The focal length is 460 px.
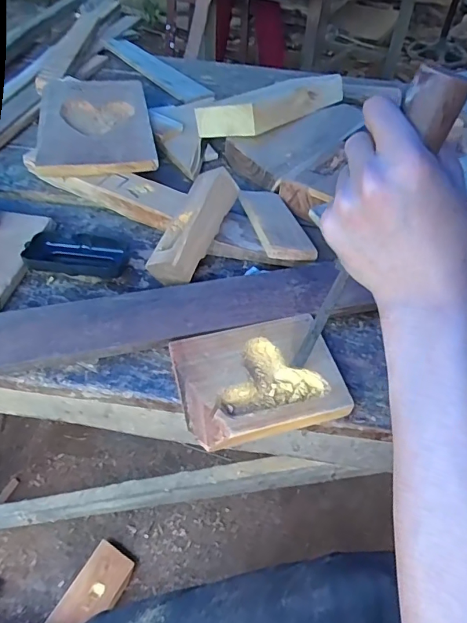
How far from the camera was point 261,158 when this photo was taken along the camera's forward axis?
61.9 centimetres

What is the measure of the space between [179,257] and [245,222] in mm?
126

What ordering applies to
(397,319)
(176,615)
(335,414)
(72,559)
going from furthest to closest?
(72,559) > (176,615) > (335,414) > (397,319)

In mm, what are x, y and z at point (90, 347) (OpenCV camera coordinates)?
(-134, 34, 434)

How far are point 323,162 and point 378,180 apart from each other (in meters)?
0.383

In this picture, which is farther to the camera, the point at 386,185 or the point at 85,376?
the point at 85,376

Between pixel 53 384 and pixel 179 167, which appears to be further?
pixel 179 167

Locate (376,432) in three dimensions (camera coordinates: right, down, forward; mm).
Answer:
(129, 109, 417)

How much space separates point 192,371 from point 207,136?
404 millimetres

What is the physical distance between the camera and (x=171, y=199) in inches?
22.52

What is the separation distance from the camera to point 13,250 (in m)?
0.517

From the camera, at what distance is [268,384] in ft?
1.402

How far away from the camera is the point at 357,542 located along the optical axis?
3.263 ft

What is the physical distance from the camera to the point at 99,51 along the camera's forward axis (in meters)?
0.947

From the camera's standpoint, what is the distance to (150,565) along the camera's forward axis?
0.946 m

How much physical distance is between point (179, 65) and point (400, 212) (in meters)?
0.841

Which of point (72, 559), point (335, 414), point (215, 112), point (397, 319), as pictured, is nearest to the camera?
point (397, 319)

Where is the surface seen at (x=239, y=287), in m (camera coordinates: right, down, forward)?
(0.006, -0.025, 0.477)

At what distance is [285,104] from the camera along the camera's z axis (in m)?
0.680

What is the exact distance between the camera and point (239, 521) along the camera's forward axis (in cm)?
100.8

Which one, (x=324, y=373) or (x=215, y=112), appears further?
(x=215, y=112)

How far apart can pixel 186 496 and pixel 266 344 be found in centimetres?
31.1

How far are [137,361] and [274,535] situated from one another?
0.727 m
